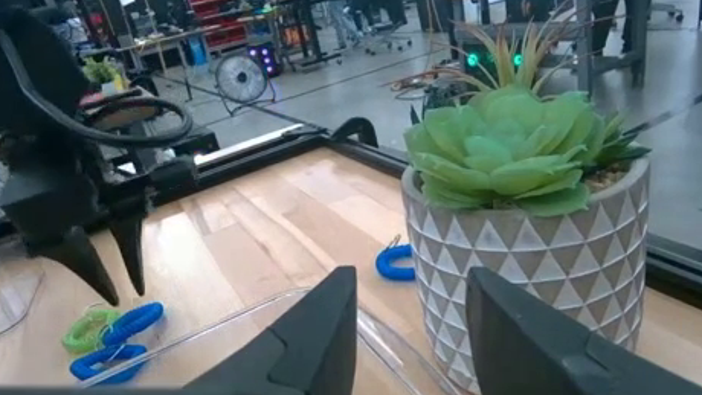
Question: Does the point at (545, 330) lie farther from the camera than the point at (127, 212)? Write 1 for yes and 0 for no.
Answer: 0

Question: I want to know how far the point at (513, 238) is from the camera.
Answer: 22.5 cm

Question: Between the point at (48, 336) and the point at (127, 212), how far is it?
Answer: 17.1 cm

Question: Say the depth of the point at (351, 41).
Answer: 463.2 cm

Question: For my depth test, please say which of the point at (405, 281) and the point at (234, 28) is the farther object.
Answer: The point at (234, 28)

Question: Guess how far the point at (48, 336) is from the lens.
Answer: 45.6 cm

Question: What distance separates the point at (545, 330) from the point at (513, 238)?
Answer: 15.8 cm

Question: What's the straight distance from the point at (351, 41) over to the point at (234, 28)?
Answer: 104.9 cm

